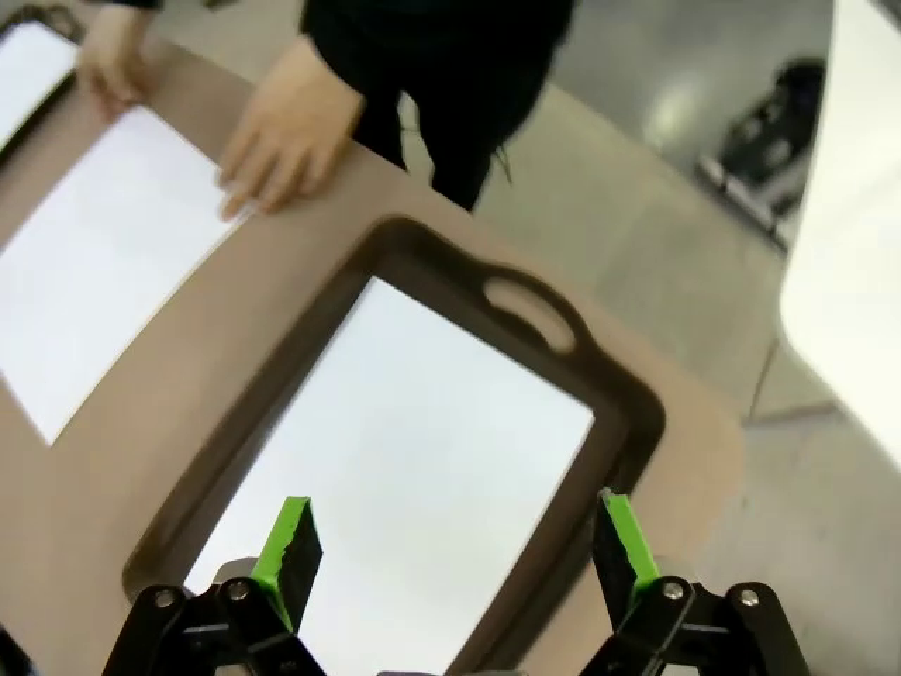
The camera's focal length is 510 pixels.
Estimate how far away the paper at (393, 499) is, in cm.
38.9
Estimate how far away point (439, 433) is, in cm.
38.0
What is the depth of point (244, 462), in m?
0.382
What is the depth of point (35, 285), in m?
0.428
